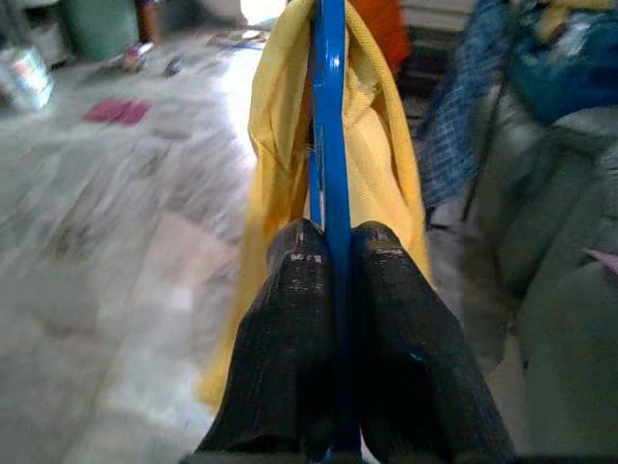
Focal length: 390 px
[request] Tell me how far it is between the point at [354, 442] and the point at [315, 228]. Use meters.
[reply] around 0.042 m
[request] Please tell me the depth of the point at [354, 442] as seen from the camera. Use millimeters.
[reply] around 68 mm
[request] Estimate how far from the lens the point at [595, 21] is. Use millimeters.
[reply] around 902 mm
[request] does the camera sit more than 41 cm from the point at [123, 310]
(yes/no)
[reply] yes
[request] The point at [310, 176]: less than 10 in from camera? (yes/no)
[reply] yes
